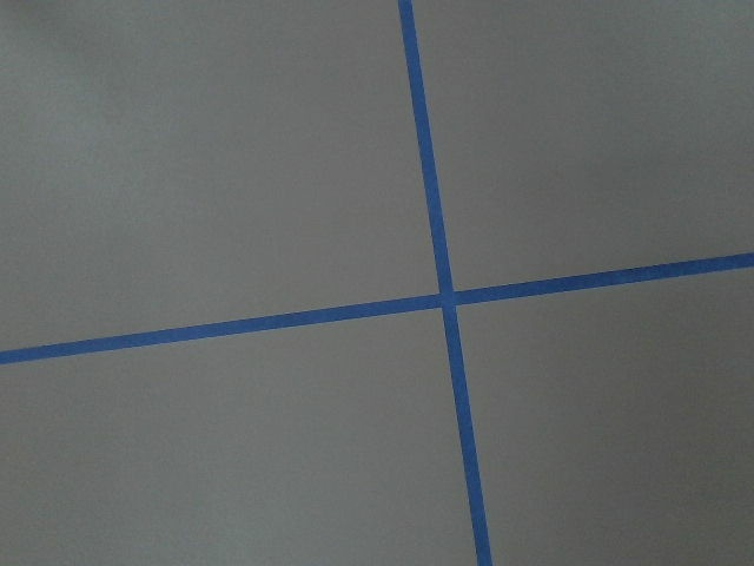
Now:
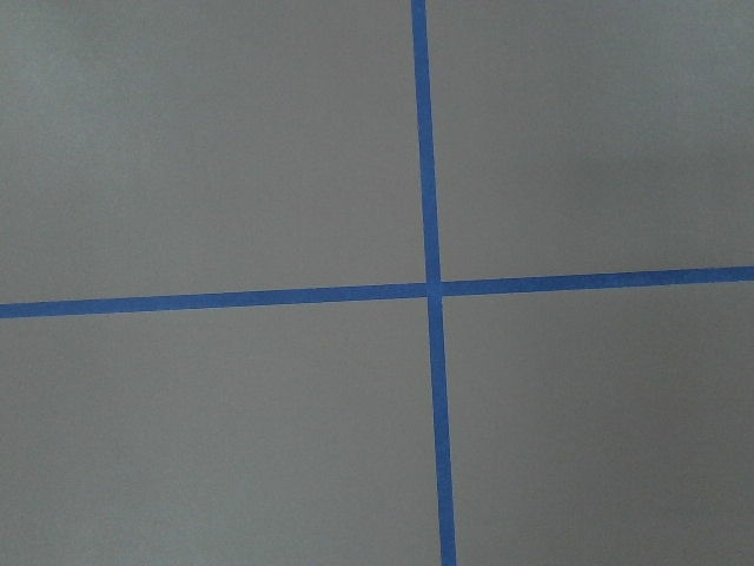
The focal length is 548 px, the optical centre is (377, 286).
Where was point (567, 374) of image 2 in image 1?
[584, 372]
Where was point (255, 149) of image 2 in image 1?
[269, 183]
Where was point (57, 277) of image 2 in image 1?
[99, 318]
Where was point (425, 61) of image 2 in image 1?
[421, 86]
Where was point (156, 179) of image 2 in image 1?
[181, 220]
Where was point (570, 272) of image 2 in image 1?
[578, 273]
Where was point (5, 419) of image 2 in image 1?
[61, 451]
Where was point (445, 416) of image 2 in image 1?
[469, 421]
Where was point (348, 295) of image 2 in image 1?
[366, 312]
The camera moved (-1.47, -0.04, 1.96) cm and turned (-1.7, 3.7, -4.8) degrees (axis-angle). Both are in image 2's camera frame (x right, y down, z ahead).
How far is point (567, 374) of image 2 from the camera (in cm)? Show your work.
In image 1: (584, 372)
Lens distortion: small
With the camera's turn undone = (584, 372) rotated by (1.7, -3.7, 4.8) degrees = (537, 369)
Parallax in x = 537 - 567 = -30 px
Pixels from centre = 537 - 377 = 160 px
Depth = (focal length * move right - pixels from centre * move ahead) / parallax = (548 * (-1.47) - 160 * 1.96) / (-30) = (-805.56 - 313.6) / (-30) = -1119.16 / (-30) = 37.3 cm
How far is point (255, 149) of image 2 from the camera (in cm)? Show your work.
In image 1: (269, 183)
Lens distortion: small
With the camera's turn undone = (269, 183) rotated by (1.7, -3.7, 4.8) degrees = (241, 154)
Parallax in x = 241 - 255 = -14 px
Pixels from centre = 241 - 377 = -136 px
Depth = (focal length * move right - pixels from centre * move ahead) / parallax = (548 * (-1.47) - (-136) * 1.96) / (-14) = (-805.56 - (-266.56)) / (-14) = -539 / (-14) = 38.5 cm
